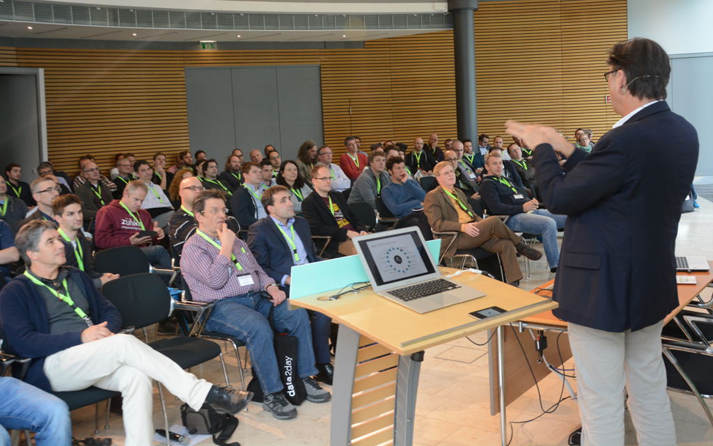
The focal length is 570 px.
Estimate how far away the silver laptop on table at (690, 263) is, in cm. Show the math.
Edges: (676, 264), (708, 264)
True size ≈ 18.9 cm
Apparent size = 708 − 676 = 32 px
Distance from the camera = focal length × true size / apparent size = 570 × 18.9 / 32 = 336.7 cm
